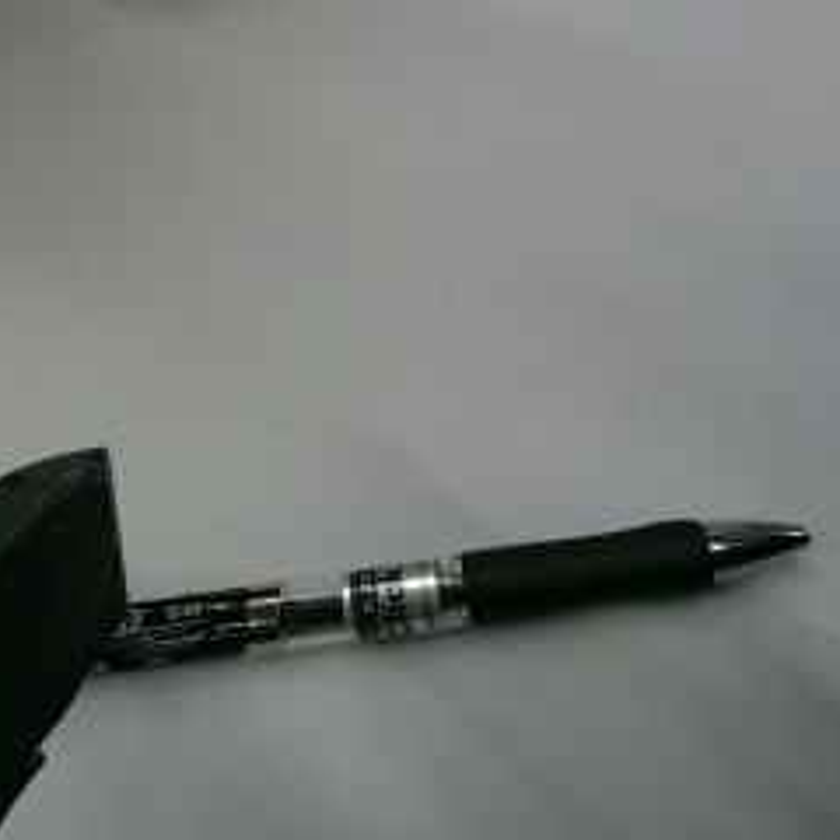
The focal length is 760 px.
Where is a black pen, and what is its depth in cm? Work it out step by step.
Position in the image: (488, 586)
Endpoints: (448, 558), (459, 628)
Apparent size = sqrt((459 - 448)^2 + (628 - 558)^2) = 71 px
True size: about 1.1 cm
Depth = focal length * true size / apparent size = 760 * 1.1 / 71 = 11.8 cm
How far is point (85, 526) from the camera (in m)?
0.082
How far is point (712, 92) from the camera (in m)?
0.181
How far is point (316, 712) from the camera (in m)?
0.125
